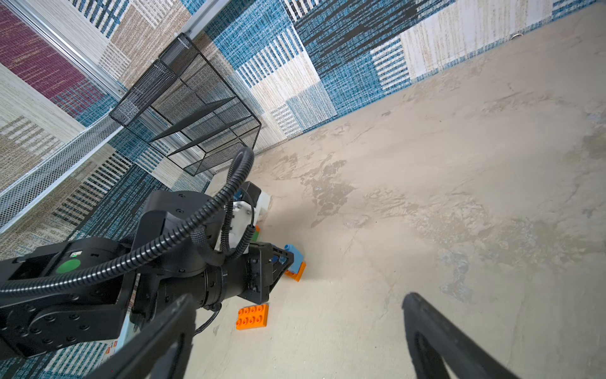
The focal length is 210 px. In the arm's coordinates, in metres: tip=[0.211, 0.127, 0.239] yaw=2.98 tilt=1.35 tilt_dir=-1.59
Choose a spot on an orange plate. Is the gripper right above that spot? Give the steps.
Orange plate: pixel (251, 315)
Spot straight below the gripper: below the picture
Error right in the picture ≈ -0.242 m
Error up in the picture ≈ 0.107 m
Picture right, in the arm's axes = (cos(yaw), sin(yaw)) = (cos(2.98), sin(2.98)) = (-0.987, 0.161)
Picture up, in the arm's axes = (-sin(yaw), cos(yaw)) = (-0.161, -0.987)
Move = error right * picture right + error up * picture up = -0.242 * (-0.987, 0.161) + 0.107 * (-0.161, -0.987) = (0.222, -0.145) m
Goal = tip + move = (0.211, 0.127) + (0.222, -0.145) = (0.433, -0.018) m
Distance to move = sqrt(0.222^2 + (-0.145)^2) = 0.265 m
Lined up (within 0.02 m)? 0.265 >= 0.02, so no
